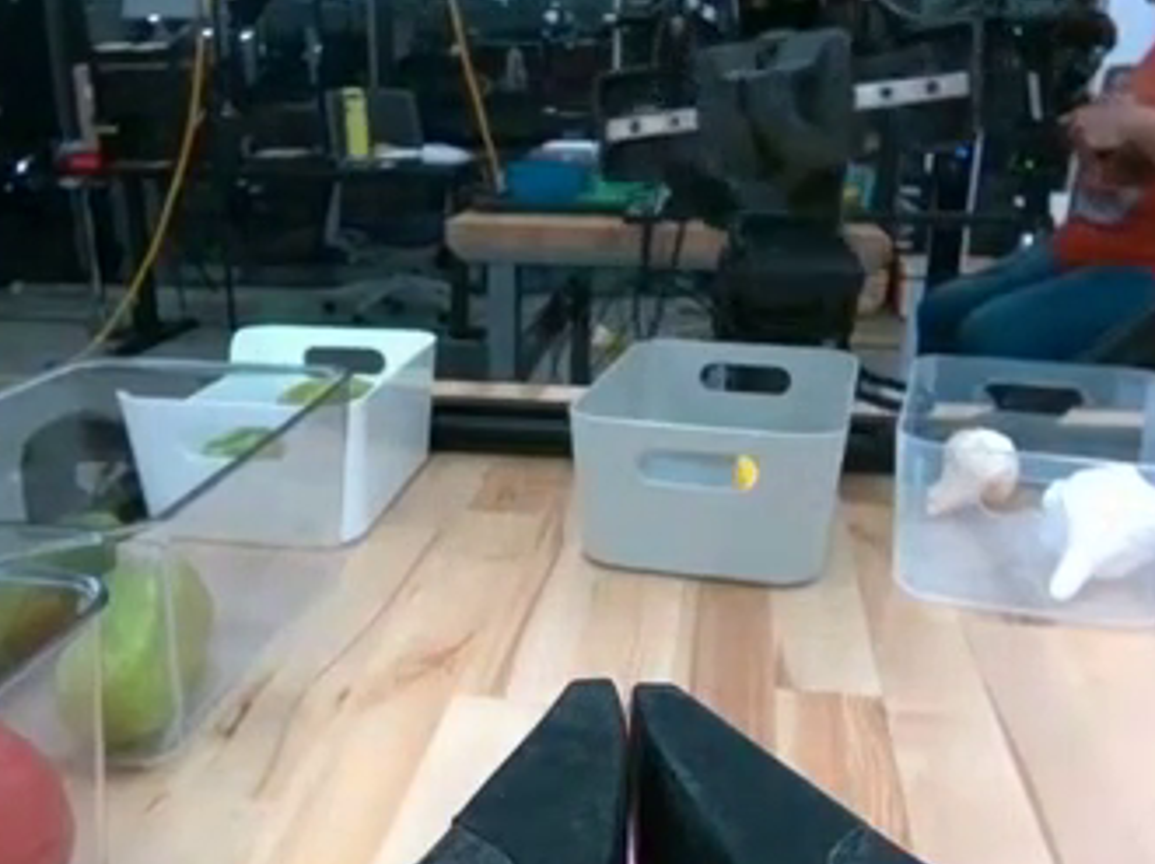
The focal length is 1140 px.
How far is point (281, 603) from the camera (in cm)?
55.4
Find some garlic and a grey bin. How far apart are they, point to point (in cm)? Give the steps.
Garlic: pixel (1111, 515), depth ≈ 50.5 cm
Grey bin: pixel (743, 515), depth ≈ 53.7 cm
Difference across the image ≈ 15.9 cm
Depth difference = 53.7 − 50.5 = 3.2 cm
Straight-line distance = √(difference across the image² + depth difference²) = √(15.9² + 3.2²) = 16.2 cm
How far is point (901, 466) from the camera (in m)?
0.531
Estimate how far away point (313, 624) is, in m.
0.535
